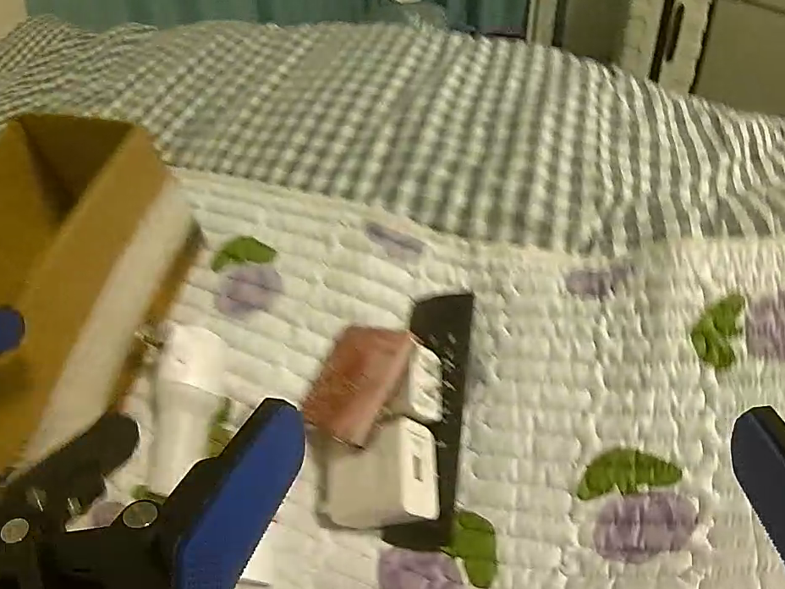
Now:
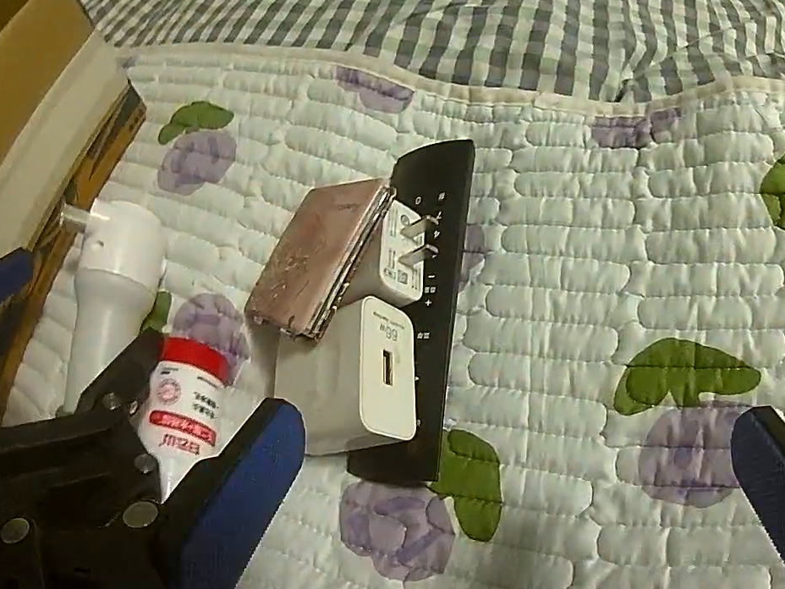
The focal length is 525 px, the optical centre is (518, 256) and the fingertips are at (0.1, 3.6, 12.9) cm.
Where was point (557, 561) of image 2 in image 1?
out of view
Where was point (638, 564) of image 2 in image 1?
out of view
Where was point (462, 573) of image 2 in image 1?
out of view
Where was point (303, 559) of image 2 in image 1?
out of view
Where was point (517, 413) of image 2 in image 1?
[507, 499]
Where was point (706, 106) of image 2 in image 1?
[654, 263]
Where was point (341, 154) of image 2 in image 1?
[369, 295]
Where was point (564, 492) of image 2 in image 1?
[542, 554]
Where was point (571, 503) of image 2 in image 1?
[547, 561]
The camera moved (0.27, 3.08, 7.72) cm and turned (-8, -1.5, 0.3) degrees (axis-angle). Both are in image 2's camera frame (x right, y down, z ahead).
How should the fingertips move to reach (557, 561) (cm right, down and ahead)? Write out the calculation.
Match in image 1: out of view, so can't triangulate
Estimated depth ≈ 15.5 cm
Right of the camera ≈ 1.3 cm
Down from the camera ≈ 10.3 cm
Offset = (right, down, depth) − fingertips = (1.3, 10.3, 15.5) − (0.1, 3.6, 12.9) = (1.2, 6.7, 2.6) cm
Between the fingers? no
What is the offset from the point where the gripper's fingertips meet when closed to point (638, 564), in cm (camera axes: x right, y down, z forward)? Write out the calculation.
Match in image 1: out of view, so can't triangulate
Estimated depth ≈ 14.4 cm
Right of the camera ≈ 3.9 cm
Down from the camera ≈ 9.9 cm
Offset = (right, down, depth) − fingertips = (3.9, 9.9, 14.4) − (0.1, 3.6, 12.9) = (3.8, 6.3, 1.5) cm
Between the fingers? no
